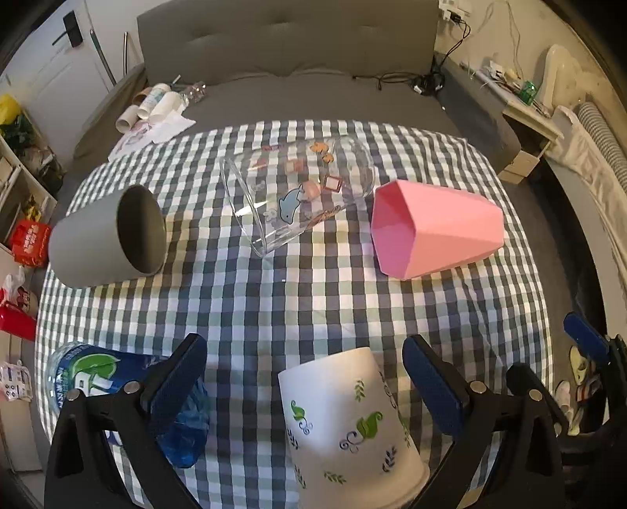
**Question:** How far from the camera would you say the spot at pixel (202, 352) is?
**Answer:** 9.8 cm.

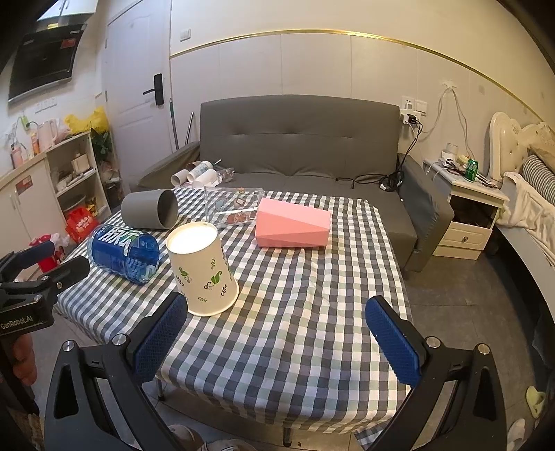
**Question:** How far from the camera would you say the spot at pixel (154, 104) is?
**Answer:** 120.4 cm.

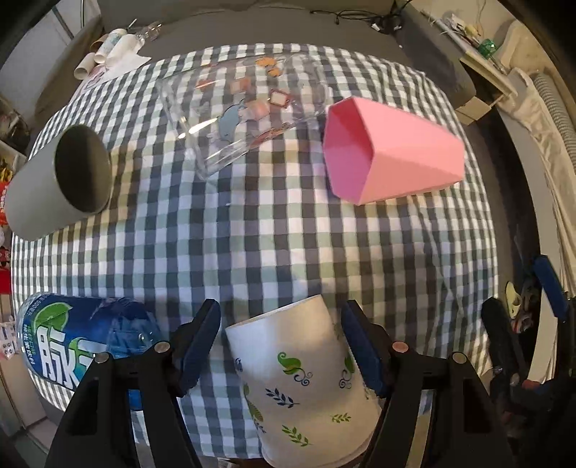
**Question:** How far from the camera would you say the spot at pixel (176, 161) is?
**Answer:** 14.3 cm.

